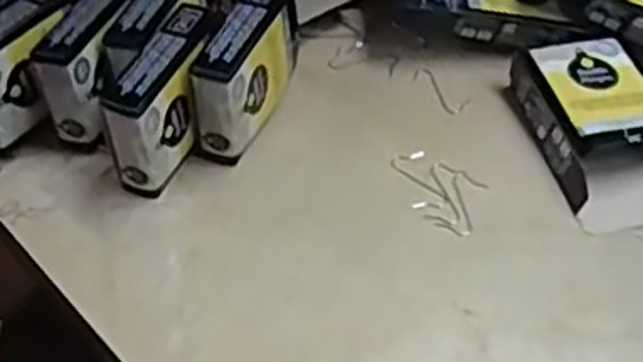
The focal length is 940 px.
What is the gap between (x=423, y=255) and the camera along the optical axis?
40.1 centimetres

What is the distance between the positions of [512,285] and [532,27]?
145 mm

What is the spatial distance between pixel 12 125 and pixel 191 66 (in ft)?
0.315

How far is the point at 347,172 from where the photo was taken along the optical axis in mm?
432

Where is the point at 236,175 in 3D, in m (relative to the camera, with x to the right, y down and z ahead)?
(-0.039, -0.002, 0.432)

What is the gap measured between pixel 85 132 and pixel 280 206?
0.100 meters

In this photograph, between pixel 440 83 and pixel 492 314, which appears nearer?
pixel 492 314

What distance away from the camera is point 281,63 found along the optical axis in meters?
0.444

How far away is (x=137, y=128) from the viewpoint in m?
0.389

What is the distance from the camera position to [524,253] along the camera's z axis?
1.316 feet

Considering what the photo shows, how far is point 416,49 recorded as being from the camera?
1.605 ft

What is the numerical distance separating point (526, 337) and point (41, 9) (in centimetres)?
25.8

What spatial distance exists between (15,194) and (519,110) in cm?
24.0

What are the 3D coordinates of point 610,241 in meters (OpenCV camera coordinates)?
(0.122, 0.026, 0.404)

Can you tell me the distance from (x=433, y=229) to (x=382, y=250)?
25 millimetres

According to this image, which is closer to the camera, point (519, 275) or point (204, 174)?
point (519, 275)

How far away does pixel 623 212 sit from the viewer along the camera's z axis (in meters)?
0.408

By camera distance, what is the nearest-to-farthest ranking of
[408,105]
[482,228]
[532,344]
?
[532,344]
[482,228]
[408,105]

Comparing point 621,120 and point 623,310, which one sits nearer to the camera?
point 623,310

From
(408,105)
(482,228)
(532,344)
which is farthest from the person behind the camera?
(408,105)

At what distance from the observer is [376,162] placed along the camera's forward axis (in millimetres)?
435

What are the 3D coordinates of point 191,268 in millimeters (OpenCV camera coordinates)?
(-56, 37, 397)

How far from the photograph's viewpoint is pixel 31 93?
431mm
